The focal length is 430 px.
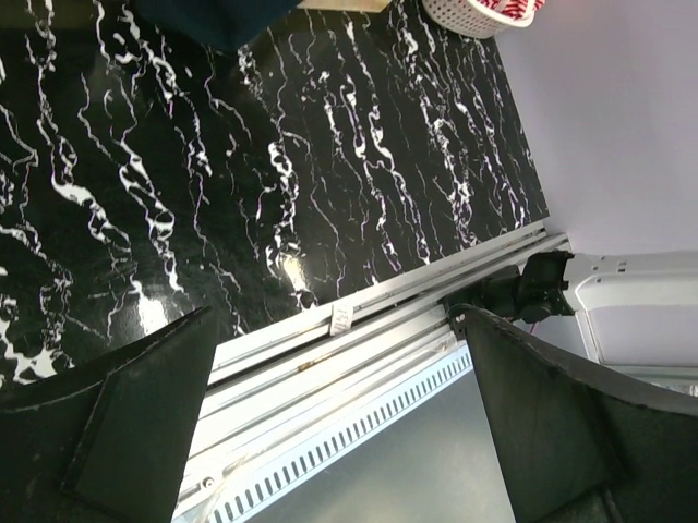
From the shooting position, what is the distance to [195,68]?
0.464 m

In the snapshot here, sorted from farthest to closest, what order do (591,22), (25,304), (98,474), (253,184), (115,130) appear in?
(591,22) > (253,184) > (115,130) > (25,304) > (98,474)

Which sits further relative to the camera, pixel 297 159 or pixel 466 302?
pixel 466 302

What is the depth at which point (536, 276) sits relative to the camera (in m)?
0.586

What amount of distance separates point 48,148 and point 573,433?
0.446 metres

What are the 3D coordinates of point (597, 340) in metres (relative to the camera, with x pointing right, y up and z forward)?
(0.503, -0.153, 0.861)

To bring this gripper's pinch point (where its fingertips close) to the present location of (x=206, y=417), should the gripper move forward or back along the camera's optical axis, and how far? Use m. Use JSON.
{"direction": "forward", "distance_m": 0.262}

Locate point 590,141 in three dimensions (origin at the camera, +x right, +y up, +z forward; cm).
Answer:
(44.5, 23.1, 78.1)

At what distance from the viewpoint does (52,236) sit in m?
0.363

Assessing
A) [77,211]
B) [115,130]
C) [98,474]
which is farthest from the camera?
[115,130]

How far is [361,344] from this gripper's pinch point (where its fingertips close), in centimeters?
39.1

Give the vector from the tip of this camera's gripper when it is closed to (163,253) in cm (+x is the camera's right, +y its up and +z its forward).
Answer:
(-18.1, 3.1, 26.4)

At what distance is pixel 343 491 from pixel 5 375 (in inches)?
13.70

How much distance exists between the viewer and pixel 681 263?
19.69 inches

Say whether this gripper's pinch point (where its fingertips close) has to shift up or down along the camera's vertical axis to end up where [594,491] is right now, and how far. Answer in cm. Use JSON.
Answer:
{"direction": "down", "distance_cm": 2.2}

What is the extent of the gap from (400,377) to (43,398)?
516mm

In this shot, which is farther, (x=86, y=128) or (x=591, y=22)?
(x=591, y=22)

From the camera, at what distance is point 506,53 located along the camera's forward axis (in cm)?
84.9

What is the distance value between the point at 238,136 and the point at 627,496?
48.3 centimetres

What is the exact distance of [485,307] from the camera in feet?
2.143

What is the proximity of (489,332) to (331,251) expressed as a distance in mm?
405

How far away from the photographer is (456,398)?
611 millimetres

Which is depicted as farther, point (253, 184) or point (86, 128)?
point (253, 184)

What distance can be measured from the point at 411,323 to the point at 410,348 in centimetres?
3.4

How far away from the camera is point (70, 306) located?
1.189 feet

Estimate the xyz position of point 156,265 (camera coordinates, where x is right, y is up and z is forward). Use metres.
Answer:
(-0.187, 0.000, 0.408)

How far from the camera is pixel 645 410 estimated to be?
65mm
